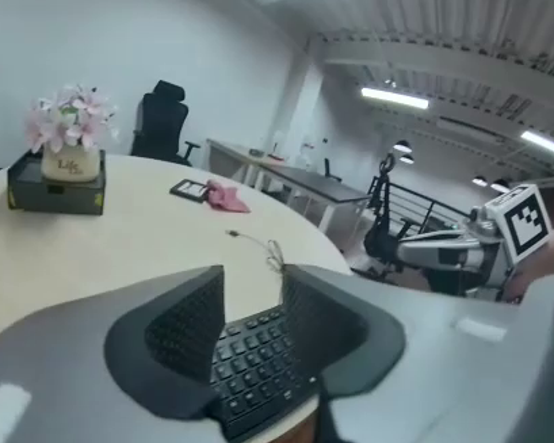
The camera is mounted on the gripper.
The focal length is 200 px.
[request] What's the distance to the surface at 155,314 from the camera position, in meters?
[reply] About 0.070 m.
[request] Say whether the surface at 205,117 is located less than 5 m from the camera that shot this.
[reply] Yes.
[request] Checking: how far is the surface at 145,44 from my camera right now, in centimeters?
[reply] About 119.3 cm.
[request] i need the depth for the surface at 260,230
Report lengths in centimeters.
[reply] About 58.2 cm.
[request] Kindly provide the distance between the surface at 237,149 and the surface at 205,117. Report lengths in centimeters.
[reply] About 57.1 cm.
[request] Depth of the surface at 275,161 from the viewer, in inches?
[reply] About 91.7 in.
